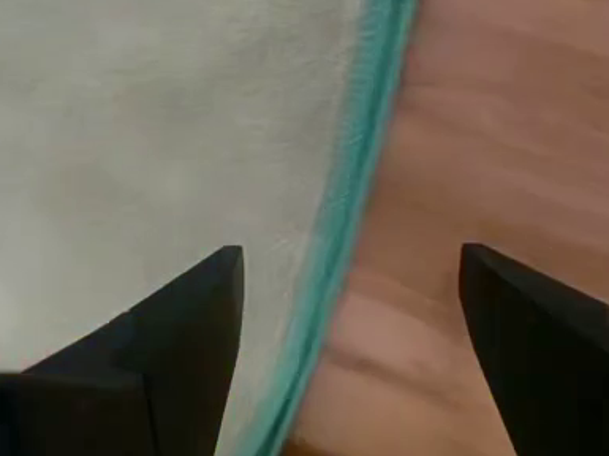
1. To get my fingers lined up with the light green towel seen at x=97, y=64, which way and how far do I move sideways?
From here, 7.0 centimeters to the left.
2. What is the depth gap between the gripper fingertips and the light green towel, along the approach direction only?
Around 5.0 centimeters forward.
